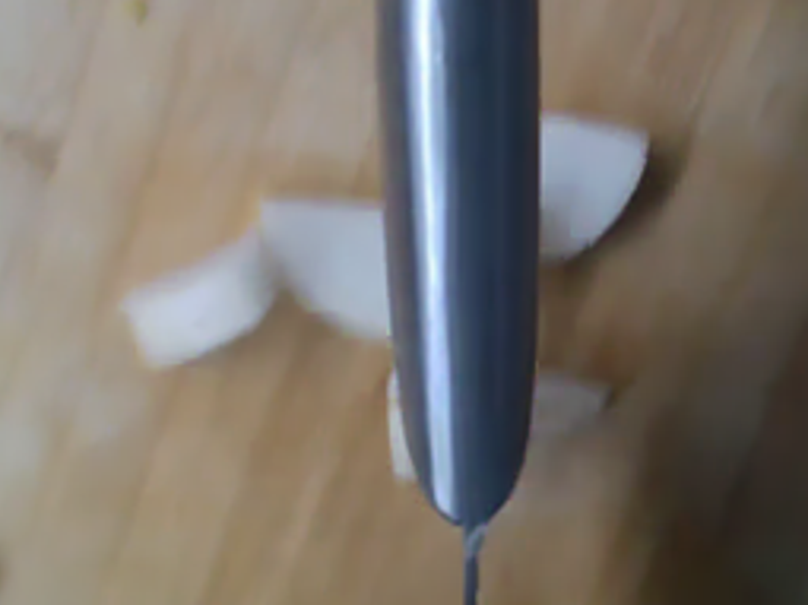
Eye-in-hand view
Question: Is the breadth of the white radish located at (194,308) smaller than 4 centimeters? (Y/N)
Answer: Y

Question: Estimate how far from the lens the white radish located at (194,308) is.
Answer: 28.6 centimeters

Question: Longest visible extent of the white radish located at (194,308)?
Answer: 3.1 centimeters

